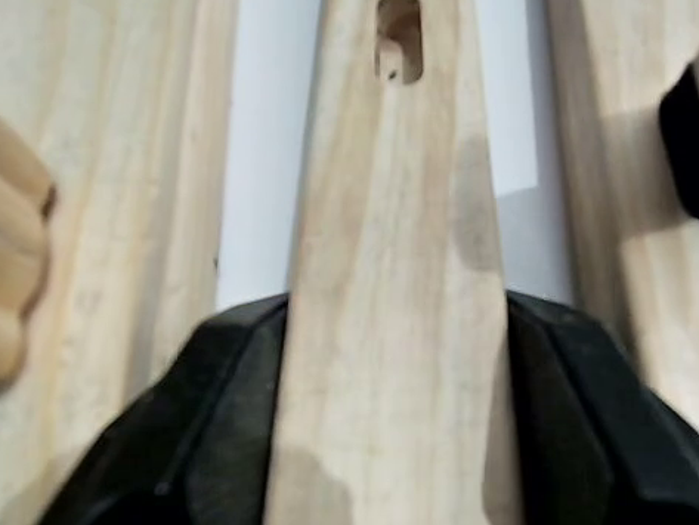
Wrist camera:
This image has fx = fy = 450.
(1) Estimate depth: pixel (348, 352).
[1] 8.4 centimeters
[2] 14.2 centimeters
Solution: 1
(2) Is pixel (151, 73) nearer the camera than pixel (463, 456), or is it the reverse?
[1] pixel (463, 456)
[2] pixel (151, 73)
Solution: 1
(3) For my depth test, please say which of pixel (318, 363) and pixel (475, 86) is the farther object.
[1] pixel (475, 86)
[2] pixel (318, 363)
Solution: 1
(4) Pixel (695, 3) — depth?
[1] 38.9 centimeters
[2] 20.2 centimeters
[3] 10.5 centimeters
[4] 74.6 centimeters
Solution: 3
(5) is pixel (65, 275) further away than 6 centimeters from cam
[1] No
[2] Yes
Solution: 2
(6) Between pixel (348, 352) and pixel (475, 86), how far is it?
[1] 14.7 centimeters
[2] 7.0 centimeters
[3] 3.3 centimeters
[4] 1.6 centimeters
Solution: 2
